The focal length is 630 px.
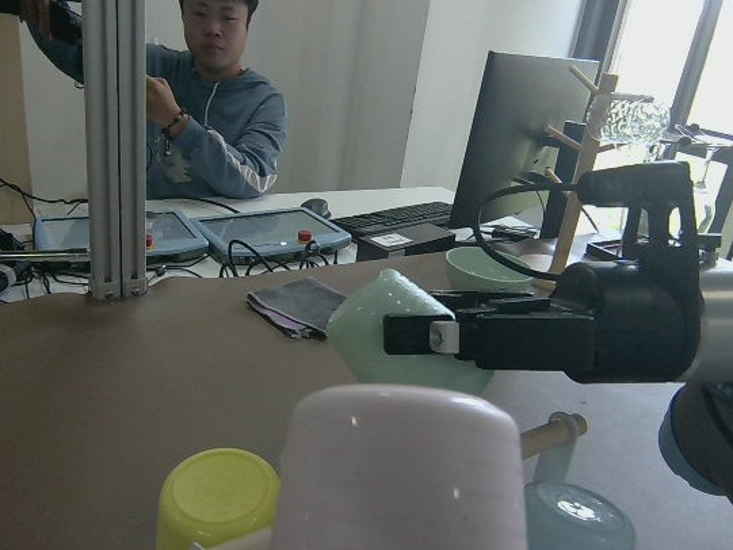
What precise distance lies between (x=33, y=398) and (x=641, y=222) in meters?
0.544

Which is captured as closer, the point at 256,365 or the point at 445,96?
the point at 256,365

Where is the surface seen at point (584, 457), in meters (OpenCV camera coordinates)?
(0.216, 0.181, 0.628)

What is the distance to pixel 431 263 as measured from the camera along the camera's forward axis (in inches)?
42.31

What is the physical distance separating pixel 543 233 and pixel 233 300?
0.765 m

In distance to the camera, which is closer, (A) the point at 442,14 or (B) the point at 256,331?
(B) the point at 256,331

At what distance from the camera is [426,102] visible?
8.457 feet

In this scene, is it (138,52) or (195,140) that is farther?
(195,140)

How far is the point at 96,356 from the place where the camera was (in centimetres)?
66.5

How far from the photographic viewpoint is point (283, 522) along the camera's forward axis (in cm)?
13.6

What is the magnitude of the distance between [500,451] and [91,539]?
41.4cm

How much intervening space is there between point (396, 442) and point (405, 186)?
260.8cm

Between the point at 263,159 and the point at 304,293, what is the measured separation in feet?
2.879

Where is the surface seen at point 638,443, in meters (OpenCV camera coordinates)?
(0.283, 0.176, 0.661)

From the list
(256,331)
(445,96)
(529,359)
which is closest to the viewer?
(529,359)

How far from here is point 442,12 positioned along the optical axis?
2.441 meters

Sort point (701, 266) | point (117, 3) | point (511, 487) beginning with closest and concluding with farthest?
point (511, 487), point (701, 266), point (117, 3)

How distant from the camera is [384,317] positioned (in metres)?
0.364

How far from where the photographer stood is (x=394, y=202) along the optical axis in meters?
1.787

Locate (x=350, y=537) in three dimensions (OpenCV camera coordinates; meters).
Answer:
(-0.003, 0.053, 0.125)

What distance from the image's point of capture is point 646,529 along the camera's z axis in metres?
0.543

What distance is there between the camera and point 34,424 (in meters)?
0.553

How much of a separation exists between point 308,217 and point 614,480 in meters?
0.988
